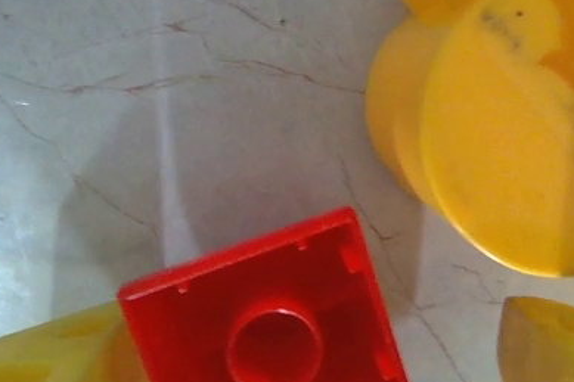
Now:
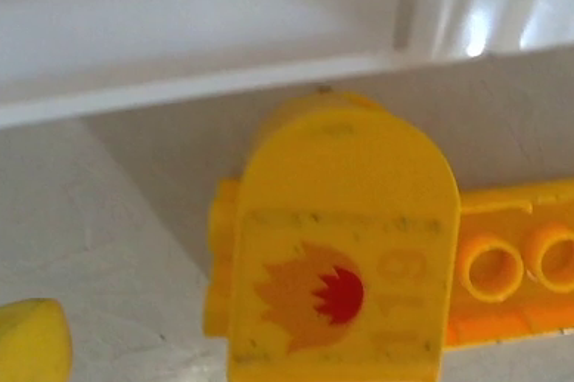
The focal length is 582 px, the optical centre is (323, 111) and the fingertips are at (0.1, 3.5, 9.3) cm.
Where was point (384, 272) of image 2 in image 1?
out of view
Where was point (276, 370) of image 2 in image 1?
[509, 70]
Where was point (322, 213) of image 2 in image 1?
out of view
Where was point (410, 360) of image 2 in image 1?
out of view
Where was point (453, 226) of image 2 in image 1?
out of view
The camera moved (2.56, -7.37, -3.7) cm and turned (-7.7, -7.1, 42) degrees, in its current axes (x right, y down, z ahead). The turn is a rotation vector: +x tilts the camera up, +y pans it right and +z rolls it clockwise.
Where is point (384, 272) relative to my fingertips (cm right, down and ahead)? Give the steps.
Same point in image 1: out of view, so can't triangulate
Depth by eye ~ 9.9 cm
Right of the camera = (x - centre x) * depth / focal length = (384 - 323) * 9.9 / 582 = 1.0 cm
Down from the camera = (y - centre y) * depth / focal length = (272 - 111) * 9.9 / 582 = 2.7 cm
Offset = (right, down, depth) - fingertips = (1.0, 2.7, 9.9) - (0.1, 3.5, 9.3) = (0.9, -0.8, 0.6) cm
Between the fingers? maybe
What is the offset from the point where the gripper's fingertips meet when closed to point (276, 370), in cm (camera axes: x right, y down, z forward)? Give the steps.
Same point in image 1: (509, 70)
Lens distortion: small
With the camera's turn undone = (509, 70) rotated by (7.7, 7.1, -42) degrees = (482, -157)
Shift in y = -157 - 370 = -527 px
Pixels from centre = -157 - 111 = -268 px
Depth = (focal length * move down - pixels from centre * move ahead) / shift = (582 * (-7.37) - (-268) * (-3.7)) / (-527) = (-4289.34 - 991.6) / (-527) = -5280.94 / (-527) = 10.0 cm
Right of the camera = (x - centre x) * depth / focal length = (276 - 323) * 10.0 / 582 = -0.8 cm
Down from the camera = (y - centre y) * depth / focal length = (370 - 111) * 10.0 / 582 = 4.5 cm
Offset = (right, down, depth) - fingertips = (-0.8, 4.5, 10.0) - (0.1, 3.5, 9.3) = (-0.9, 1.0, 0.7) cm
Between the fingers? maybe
